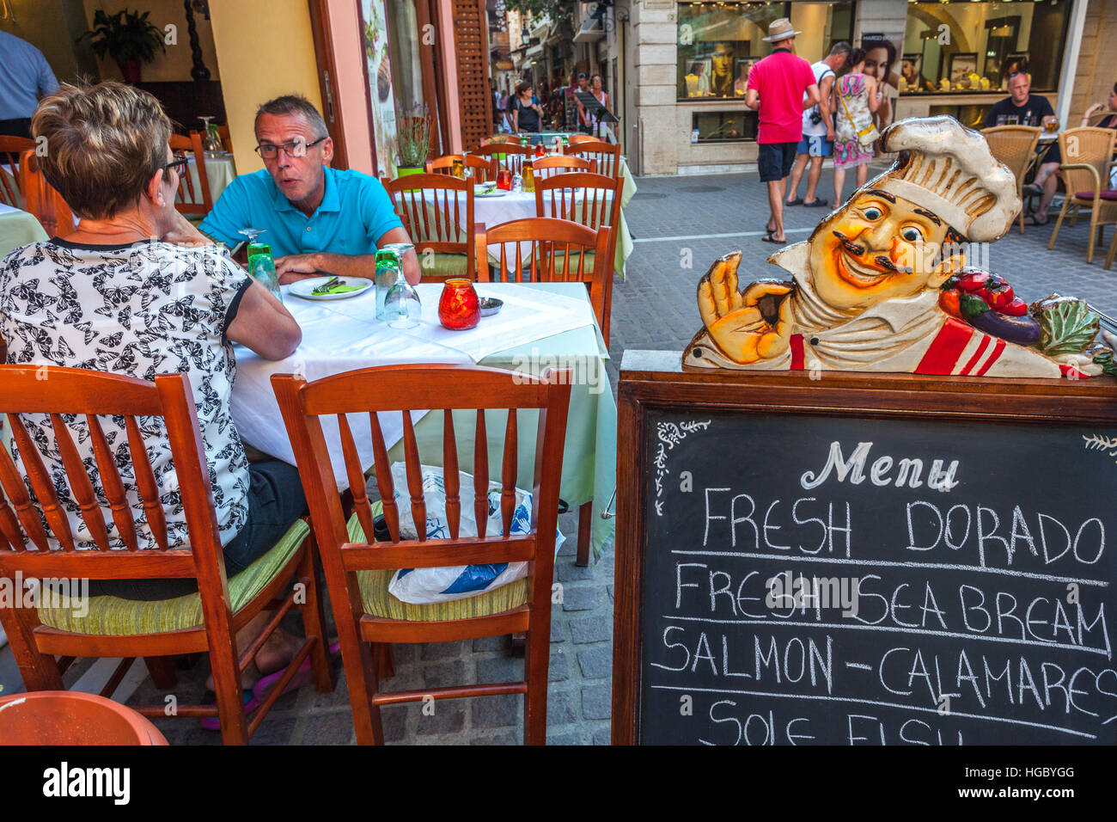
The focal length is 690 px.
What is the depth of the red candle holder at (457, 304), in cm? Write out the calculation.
Edge pixels: (459, 278), (459, 330)
Actual size ≈ 15.7 cm
Apparent size = 330 - 278 = 52 px
Depth = focal length * actual size / apparent size = 690 * 15.7 / 52 = 208.3 cm
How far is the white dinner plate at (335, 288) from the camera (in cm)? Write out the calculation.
Edge pixels: (287, 287), (371, 287)
Actual size ≈ 31.4 cm
Apparent size = 371 - 287 = 84 px
Depth = focal length * actual size / apparent size = 690 * 31.4 / 84 = 257.9 cm
